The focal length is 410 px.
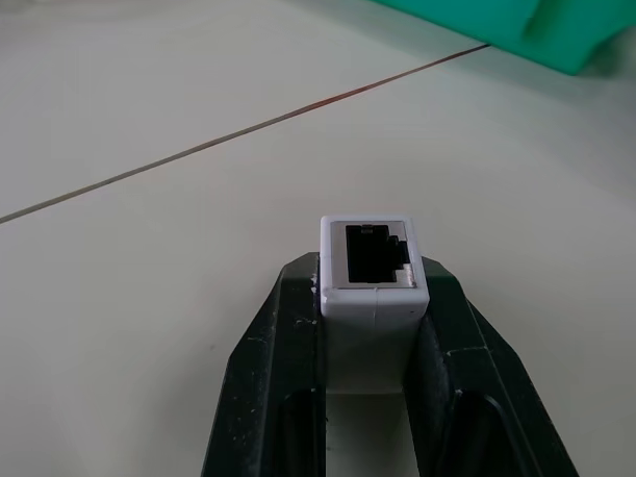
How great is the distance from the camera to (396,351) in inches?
2.94

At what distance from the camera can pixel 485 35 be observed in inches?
7.89

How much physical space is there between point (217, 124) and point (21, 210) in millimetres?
73

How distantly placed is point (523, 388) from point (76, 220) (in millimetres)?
131

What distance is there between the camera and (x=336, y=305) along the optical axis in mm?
68

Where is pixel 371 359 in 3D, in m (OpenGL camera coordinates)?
(0.010, -0.023, -0.076)

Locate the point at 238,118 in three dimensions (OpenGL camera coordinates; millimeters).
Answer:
(-31, 48, -163)

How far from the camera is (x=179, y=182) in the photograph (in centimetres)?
14.1

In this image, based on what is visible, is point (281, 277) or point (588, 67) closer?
point (281, 277)

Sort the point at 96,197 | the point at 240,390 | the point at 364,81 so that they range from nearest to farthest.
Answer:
the point at 240,390 → the point at 96,197 → the point at 364,81

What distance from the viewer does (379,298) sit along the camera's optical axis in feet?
0.22

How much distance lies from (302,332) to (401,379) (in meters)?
0.03

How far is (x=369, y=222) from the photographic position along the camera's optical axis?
3.10 inches

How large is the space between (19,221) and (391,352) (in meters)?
0.12

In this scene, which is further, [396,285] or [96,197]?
[96,197]

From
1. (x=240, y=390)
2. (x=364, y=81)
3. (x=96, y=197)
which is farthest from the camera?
(x=364, y=81)

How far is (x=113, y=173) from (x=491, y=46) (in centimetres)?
19.0

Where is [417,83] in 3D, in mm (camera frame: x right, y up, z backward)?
(46, 71, -187)

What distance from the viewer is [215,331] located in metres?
0.10

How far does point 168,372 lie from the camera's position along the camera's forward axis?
3.64 inches

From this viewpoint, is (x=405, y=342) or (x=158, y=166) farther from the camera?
(x=158, y=166)

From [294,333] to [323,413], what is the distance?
0.01 meters

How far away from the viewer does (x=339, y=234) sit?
0.251 feet
